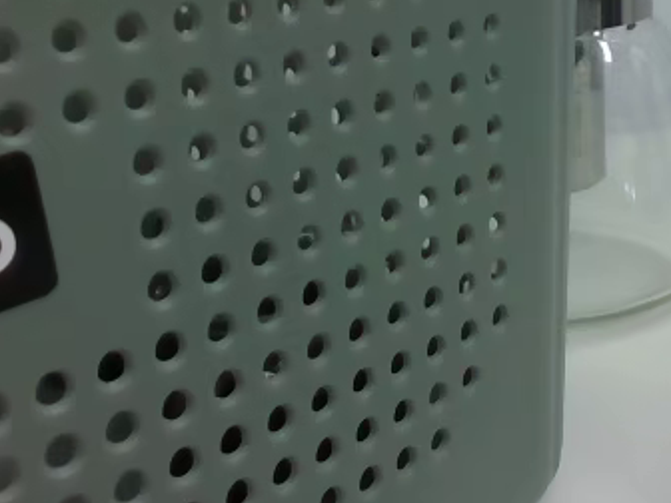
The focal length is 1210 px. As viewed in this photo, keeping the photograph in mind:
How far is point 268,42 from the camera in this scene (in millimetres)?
199

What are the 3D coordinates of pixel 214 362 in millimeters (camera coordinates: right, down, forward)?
(-20, 18, 204)

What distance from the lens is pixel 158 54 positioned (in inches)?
7.30

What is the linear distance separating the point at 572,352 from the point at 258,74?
0.215 m

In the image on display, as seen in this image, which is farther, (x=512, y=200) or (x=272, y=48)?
(x=512, y=200)

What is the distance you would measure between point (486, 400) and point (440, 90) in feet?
0.226

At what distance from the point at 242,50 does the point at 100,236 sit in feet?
0.125

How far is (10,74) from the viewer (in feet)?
0.559

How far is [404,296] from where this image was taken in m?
0.233

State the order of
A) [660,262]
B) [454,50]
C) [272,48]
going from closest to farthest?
[272,48] < [454,50] < [660,262]

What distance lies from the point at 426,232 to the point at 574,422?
0.420ft

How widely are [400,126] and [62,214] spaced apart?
0.070 m

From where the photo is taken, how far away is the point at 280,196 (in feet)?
0.680

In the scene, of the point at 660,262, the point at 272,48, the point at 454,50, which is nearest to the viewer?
the point at 272,48

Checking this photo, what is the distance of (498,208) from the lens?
24.8 centimetres

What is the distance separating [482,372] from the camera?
0.836ft

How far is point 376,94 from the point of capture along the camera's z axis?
21.8 centimetres

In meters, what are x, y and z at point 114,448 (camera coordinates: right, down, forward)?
(-0.035, 0.031, 0.194)

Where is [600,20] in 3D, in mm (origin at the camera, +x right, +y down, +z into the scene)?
(85, -74, 386)

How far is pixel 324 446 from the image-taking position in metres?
0.229

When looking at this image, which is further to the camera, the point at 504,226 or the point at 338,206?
the point at 504,226

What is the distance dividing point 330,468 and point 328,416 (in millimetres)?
10
